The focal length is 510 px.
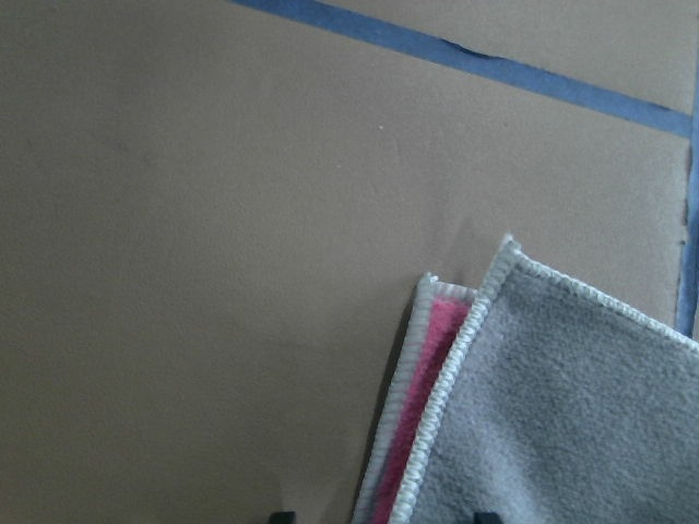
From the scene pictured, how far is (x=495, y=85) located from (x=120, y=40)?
132 mm

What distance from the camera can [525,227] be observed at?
0.604ft

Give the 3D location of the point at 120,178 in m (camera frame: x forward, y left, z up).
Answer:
(0.162, 0.073, 0.028)

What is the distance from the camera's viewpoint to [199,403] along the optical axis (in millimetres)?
157

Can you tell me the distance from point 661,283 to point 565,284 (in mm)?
45

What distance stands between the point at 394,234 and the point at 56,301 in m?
0.11

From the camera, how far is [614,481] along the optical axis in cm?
17.3

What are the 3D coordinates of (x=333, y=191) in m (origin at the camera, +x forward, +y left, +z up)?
(0.174, 0.006, 0.025)

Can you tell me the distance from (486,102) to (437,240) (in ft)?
0.19

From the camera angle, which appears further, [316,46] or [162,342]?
[316,46]

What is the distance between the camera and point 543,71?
194 millimetres

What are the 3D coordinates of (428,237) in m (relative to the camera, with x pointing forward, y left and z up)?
(0.177, -0.027, 0.010)

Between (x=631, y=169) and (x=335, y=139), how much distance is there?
0.12m

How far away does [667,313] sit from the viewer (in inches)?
7.46

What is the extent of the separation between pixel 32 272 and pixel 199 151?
63 mm

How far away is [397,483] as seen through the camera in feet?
0.53

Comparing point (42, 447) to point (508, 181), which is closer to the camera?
point (42, 447)

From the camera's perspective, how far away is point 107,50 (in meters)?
0.17

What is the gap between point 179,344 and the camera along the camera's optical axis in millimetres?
158

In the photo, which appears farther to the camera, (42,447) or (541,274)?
(541,274)

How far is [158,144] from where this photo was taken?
0.542 feet
